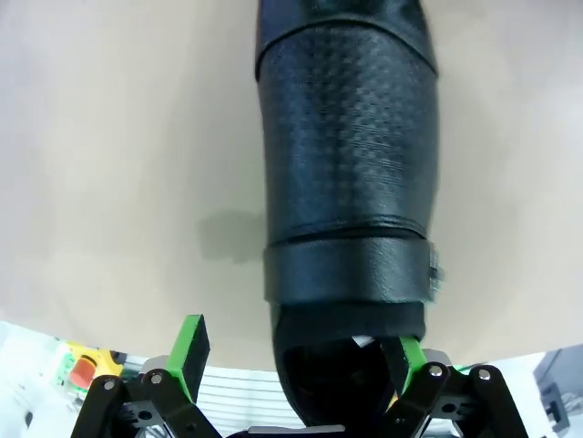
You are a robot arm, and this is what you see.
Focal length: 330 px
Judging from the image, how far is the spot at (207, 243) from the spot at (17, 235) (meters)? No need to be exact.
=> The actual distance between the spot at (207, 243) and the spot at (17, 235) is close to 0.18 m.
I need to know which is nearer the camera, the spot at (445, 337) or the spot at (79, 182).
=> Weighing the spot at (445, 337) against the spot at (79, 182) for camera distance, the nearer is the spot at (79, 182).
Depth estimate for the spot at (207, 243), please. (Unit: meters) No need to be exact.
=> The depth of the spot at (207, 243) is 0.21 m.
